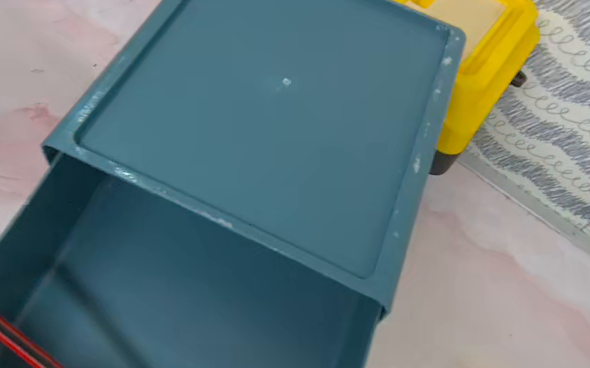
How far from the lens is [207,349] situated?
0.26m

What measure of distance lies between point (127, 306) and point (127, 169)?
0.08 m

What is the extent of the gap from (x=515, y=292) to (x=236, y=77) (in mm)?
387

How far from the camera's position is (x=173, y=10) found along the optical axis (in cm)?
29.4

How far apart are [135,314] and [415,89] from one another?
0.686 feet

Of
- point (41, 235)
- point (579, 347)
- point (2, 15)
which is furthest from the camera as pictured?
point (2, 15)

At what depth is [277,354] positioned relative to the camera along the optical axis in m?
0.26

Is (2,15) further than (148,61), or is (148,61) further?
(2,15)

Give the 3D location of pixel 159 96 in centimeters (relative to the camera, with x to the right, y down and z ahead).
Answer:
(-7.5, -4.4, 26.1)

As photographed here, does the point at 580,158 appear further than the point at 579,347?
Yes

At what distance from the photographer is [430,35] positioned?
32.7 centimetres

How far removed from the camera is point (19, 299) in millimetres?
246

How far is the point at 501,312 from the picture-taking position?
0.49m

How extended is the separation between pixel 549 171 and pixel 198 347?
0.48m

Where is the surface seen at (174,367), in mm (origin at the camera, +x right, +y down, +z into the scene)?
(-68, 96, 250)

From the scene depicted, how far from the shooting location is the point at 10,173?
0.47 m

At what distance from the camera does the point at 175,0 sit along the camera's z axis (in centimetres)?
30.0

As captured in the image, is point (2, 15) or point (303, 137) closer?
point (303, 137)

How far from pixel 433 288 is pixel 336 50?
0.28 metres

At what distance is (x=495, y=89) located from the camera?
0.41 meters

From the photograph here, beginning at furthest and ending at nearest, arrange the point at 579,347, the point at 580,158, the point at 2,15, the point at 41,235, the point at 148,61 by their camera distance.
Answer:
1. the point at 2,15
2. the point at 580,158
3. the point at 579,347
4. the point at 148,61
5. the point at 41,235

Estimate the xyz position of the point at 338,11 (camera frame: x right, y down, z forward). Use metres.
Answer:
(0.027, -0.104, 0.325)

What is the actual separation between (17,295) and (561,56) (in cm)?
51.2
